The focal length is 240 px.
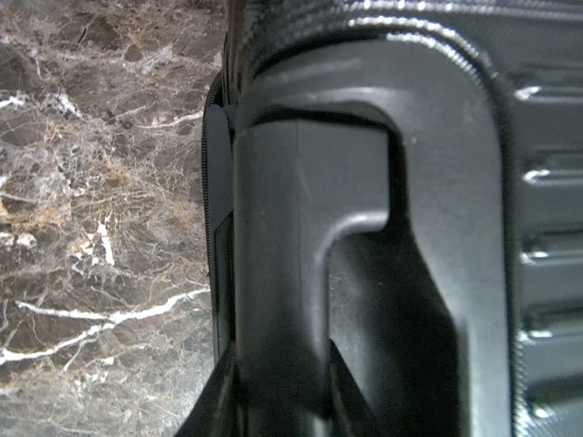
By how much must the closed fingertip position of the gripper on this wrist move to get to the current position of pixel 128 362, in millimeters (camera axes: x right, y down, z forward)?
(-159, 87, 144)

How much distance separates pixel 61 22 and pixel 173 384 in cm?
35.7

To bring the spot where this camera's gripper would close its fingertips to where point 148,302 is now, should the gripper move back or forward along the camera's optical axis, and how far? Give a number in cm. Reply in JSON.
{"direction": "forward", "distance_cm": 14.6}

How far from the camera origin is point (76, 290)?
9.03 inches

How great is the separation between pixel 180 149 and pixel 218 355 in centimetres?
19.7

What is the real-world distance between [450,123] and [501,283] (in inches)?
1.83

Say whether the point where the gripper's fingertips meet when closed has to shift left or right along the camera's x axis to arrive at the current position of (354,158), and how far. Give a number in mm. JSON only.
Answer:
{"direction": "right", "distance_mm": 22}

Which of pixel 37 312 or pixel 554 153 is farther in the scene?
pixel 37 312

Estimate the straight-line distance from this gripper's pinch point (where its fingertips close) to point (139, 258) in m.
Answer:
0.21

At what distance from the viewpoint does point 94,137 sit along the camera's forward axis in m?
0.23

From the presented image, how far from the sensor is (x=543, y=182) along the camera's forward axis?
86mm

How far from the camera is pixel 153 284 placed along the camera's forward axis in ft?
0.80

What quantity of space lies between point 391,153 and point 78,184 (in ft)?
0.94

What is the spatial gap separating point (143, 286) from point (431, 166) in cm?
26.7

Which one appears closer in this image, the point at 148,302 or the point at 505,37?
the point at 505,37

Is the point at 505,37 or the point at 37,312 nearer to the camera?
the point at 505,37

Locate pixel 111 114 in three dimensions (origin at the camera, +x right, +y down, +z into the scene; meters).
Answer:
(-0.182, -0.098, 0.233)

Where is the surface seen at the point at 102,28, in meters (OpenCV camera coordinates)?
(-0.191, -0.180, 0.231)

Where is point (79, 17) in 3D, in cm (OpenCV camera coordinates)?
(-21.1, -18.8, 22.7)

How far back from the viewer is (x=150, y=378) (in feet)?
0.80

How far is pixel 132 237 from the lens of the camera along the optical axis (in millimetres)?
239

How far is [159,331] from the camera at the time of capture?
245 millimetres

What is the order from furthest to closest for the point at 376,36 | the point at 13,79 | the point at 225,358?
the point at 13,79, the point at 225,358, the point at 376,36

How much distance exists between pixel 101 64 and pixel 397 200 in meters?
0.31

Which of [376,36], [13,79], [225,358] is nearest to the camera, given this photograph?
[376,36]

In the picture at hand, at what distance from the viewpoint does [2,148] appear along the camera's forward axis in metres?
0.21

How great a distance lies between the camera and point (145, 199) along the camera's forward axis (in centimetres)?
24.1
